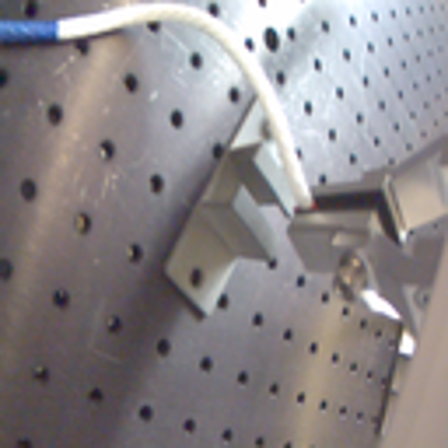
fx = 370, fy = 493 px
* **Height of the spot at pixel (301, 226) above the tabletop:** 2.2 inches
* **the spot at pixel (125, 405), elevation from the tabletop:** 0.0 inches
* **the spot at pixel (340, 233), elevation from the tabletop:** 2.9 inches
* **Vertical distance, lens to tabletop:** 5.7 inches
